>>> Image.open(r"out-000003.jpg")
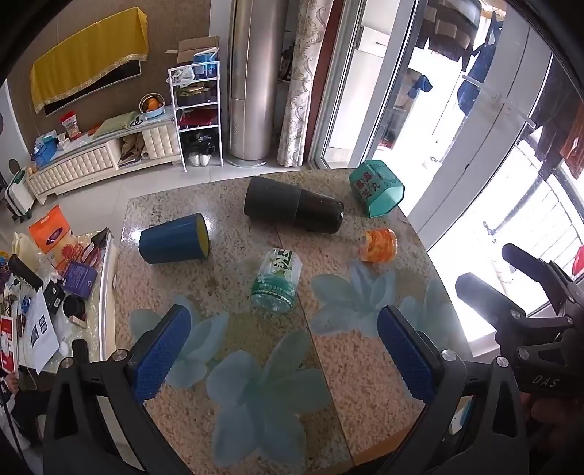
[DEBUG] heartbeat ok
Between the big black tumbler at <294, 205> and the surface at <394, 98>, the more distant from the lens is the surface at <394, 98>.
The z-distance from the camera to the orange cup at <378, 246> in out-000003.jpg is 14.5 inches.
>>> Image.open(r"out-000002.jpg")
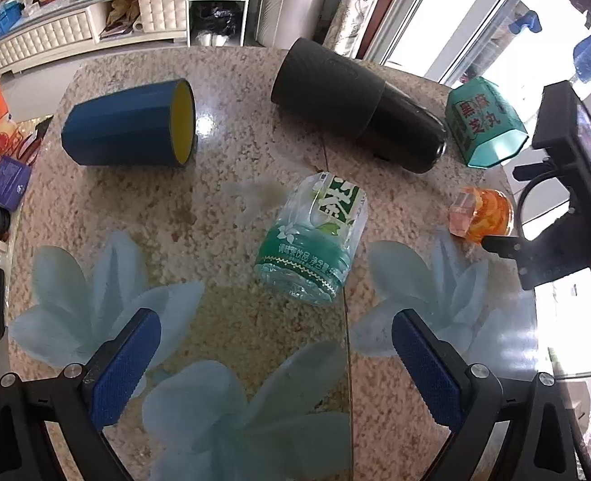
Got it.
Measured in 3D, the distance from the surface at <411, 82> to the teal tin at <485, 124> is 5.9 inches.
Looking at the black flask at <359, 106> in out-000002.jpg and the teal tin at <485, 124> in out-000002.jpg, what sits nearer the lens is the black flask.
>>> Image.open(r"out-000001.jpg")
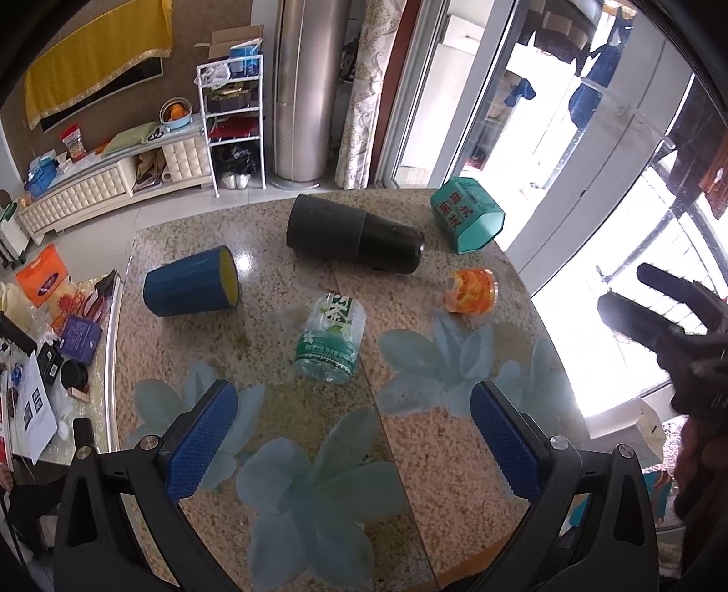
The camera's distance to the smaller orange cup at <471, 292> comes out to 13.2 inches.
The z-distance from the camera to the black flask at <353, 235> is 13.2 inches.
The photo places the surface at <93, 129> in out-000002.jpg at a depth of 6.5 inches.
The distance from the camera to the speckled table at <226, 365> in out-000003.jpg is 11.1 inches.
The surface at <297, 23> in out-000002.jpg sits 44.7 inches from the camera.
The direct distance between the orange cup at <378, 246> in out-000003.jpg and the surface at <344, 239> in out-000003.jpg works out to 3.2 inches.
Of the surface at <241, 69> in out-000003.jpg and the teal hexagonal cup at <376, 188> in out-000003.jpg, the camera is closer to the teal hexagonal cup at <376, 188> in out-000003.jpg.
